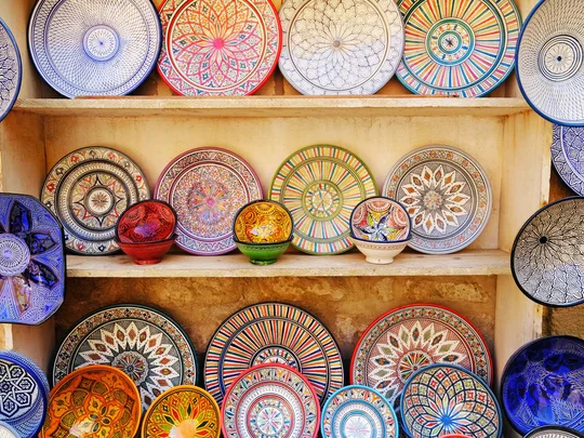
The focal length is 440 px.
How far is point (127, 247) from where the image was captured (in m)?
1.37

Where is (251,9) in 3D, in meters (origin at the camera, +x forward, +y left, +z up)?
(1.49, 0.14, 0.71)

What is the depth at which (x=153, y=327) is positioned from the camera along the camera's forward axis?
1588mm

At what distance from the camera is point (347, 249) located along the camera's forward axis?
1544 mm

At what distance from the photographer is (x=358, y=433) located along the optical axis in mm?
1443

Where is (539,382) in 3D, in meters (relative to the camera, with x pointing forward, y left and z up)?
(1.42, -0.80, -0.53)

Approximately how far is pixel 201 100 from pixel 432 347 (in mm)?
1155

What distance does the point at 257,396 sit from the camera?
1.48 metres

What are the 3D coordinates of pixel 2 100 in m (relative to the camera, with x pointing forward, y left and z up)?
(1.28, 0.83, 0.34)

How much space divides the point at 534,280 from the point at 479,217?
0.29 metres

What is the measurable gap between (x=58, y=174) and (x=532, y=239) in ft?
5.18

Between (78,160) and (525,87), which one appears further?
(78,160)

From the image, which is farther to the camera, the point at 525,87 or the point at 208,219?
the point at 208,219

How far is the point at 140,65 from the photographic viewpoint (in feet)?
4.89

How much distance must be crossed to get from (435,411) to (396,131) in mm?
980

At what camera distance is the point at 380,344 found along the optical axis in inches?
62.2

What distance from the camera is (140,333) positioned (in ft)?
5.20

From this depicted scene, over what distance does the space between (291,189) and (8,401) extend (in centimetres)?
111

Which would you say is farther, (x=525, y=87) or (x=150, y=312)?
(x=150, y=312)

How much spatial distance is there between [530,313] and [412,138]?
2.29ft

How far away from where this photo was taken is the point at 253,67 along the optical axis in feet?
4.92
